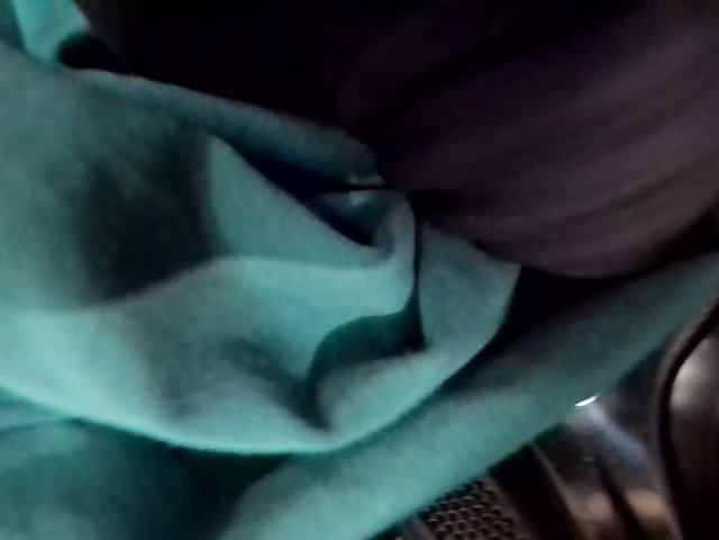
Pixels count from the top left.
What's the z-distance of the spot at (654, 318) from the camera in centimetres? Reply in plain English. It's about 7.3 centimetres away.
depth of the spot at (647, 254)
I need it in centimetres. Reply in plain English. Around 6.9 centimetres.
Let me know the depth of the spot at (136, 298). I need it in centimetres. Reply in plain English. The depth is 5.6 centimetres.
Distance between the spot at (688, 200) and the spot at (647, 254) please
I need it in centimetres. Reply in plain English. 1.2 centimetres or so.
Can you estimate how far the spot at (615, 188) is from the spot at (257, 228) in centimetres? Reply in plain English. Close to 6.3 centimetres.
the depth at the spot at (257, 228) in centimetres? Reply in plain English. About 6.3 centimetres.
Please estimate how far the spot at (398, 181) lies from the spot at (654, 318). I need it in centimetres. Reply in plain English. I get 6.3 centimetres.
